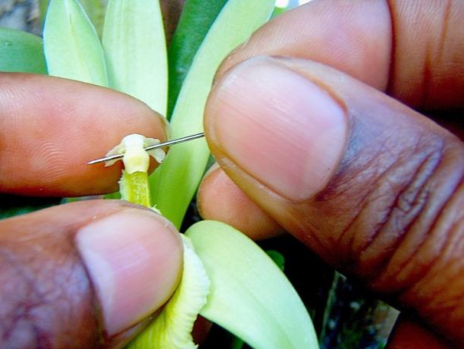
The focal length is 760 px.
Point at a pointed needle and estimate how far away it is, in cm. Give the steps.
Position in the image: (152, 147)
Edges: (86, 162), (204, 133)
Apparent size = √((204 - 86)² + (162 - 133)²) = 122 px
Actual size ≈ 1.7 cm
Depth = focal length × actual size / apparent size = 760 × 1.7 / 122 = 10.6 cm
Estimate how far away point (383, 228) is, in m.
0.096
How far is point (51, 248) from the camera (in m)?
0.089
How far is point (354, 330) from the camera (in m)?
0.144
